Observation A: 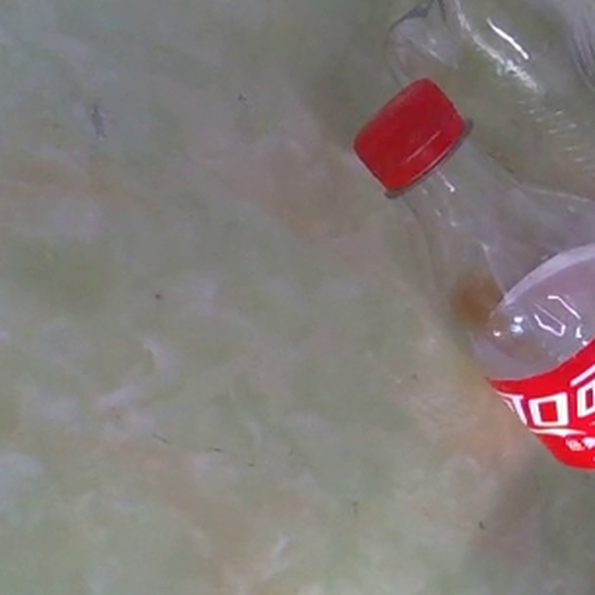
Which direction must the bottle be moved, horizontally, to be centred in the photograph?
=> Left
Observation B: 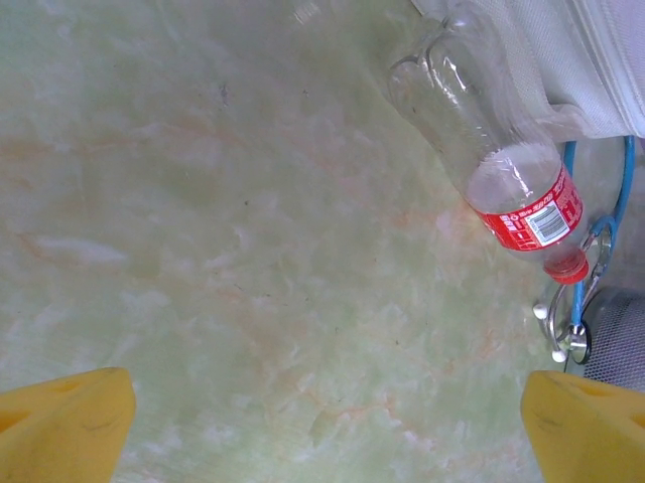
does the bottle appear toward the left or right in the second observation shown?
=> Right
